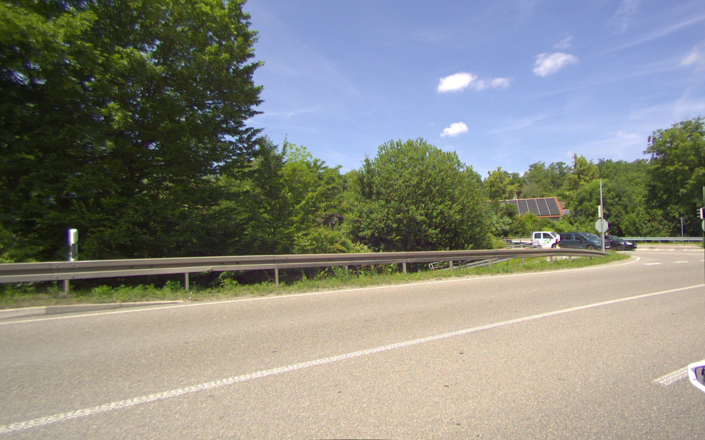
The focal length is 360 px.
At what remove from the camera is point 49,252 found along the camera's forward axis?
351 inches

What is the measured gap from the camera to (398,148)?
2467cm

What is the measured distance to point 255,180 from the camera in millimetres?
12326

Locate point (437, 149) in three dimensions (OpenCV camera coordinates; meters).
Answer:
(5.18, -4.45, 22.84)

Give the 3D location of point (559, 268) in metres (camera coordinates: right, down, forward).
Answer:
(7.40, 1.60, 13.08)

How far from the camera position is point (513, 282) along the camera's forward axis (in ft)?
31.4

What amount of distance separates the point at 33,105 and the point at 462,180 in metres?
19.3

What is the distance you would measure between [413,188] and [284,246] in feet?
35.1

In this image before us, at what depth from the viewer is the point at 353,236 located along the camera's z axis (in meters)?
21.7

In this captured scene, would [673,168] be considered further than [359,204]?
Yes

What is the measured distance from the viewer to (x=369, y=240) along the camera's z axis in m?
21.9

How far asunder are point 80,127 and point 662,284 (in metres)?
15.1

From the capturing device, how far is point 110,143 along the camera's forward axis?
896 centimetres

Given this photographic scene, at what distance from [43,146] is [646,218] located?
193ft

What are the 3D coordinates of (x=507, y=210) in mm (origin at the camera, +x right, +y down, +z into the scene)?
(25256, -1898, 59962)

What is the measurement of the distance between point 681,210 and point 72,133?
5894 centimetres

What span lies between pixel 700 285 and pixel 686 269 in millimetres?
4795

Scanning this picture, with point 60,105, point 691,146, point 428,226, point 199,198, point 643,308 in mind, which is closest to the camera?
point 643,308

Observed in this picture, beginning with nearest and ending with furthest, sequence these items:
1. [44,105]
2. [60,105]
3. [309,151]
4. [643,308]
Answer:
[643,308] → [60,105] → [44,105] → [309,151]

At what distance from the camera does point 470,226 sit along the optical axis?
22.4 meters

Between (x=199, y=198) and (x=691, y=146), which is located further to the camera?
(x=691, y=146)

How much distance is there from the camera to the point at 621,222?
4835cm

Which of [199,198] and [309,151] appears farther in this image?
[309,151]
